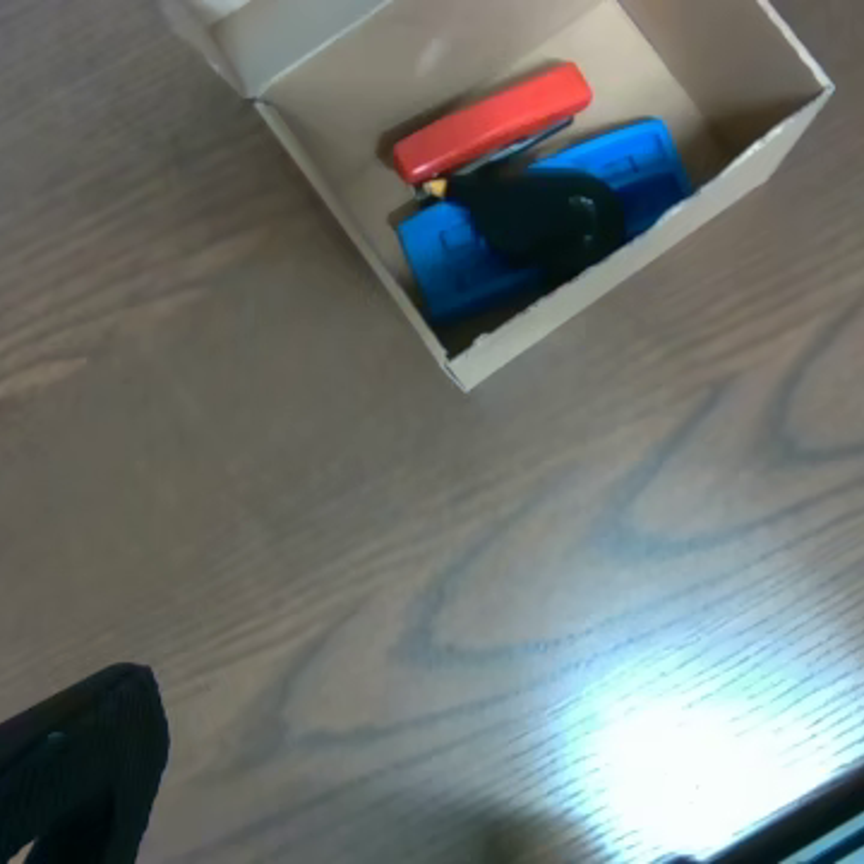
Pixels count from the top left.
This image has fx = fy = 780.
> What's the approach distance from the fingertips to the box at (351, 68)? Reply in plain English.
It's 12.1 inches.
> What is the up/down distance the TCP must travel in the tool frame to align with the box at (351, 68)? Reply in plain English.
It's 2.6 inches up.
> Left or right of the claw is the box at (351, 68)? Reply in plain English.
left
